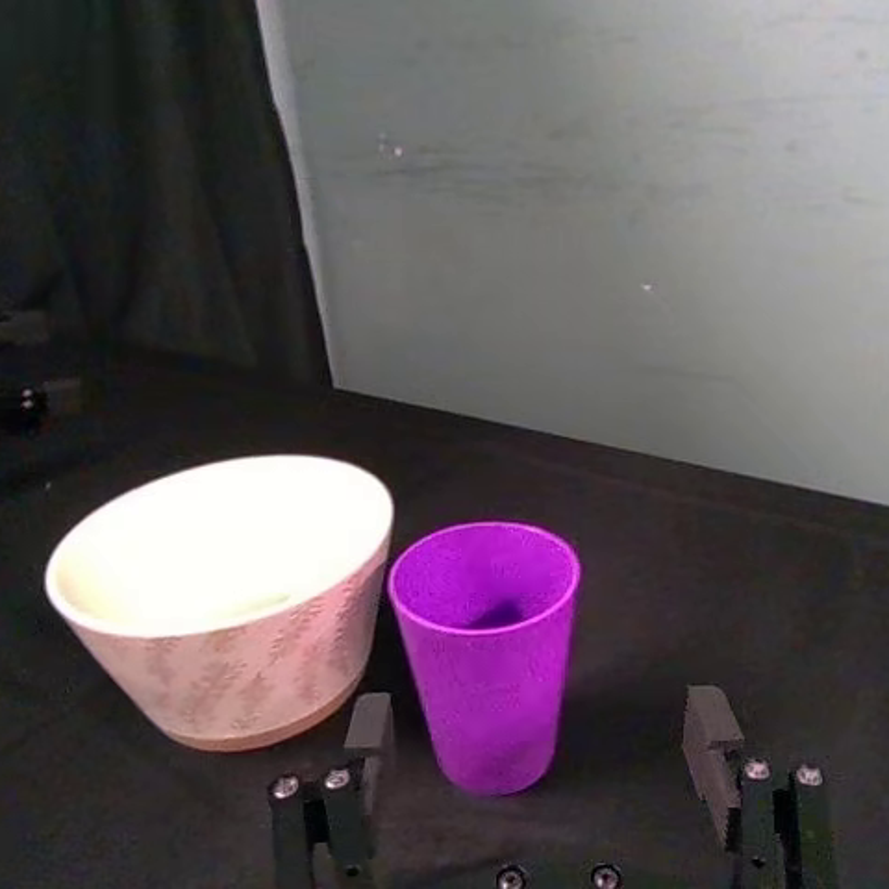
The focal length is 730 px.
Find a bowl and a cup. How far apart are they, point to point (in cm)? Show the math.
Bowl: pixel (249, 649), depth ≈ 24.2 cm
Cup: pixel (486, 676), depth ≈ 22.7 cm
Offset across the image ≈ 7.9 cm
Depth offset = 24.2 - 22.7 = 1.5 cm
Straight-line distance = √(offset across the image² + depth offset²) = √(7.9² + 1.5²) = 8.0 cm
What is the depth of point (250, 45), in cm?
86.2
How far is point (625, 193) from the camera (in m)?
0.738
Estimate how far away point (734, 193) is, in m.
0.681
